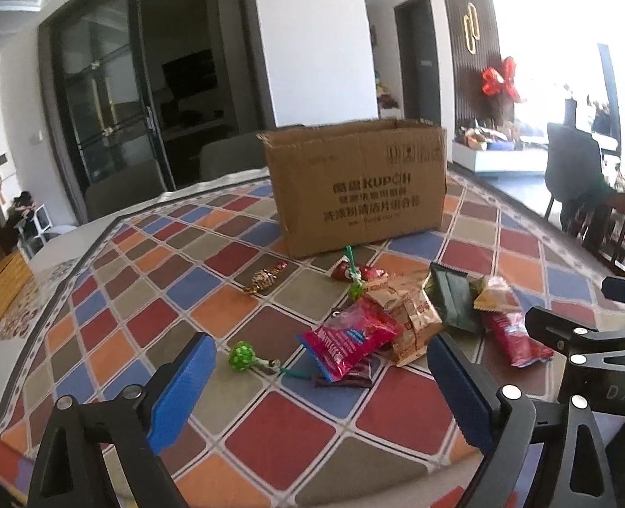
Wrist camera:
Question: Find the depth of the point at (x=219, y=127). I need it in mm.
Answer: The camera is 3012 mm from the point at (x=219, y=127).

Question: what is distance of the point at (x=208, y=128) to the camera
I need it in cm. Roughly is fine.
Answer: About 299 cm from the camera.

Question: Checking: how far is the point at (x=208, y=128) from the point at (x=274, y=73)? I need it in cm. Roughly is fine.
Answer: The distance is about 212 cm.

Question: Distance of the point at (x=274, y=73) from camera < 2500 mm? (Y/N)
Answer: Y

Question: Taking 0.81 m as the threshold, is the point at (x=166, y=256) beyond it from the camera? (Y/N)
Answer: N

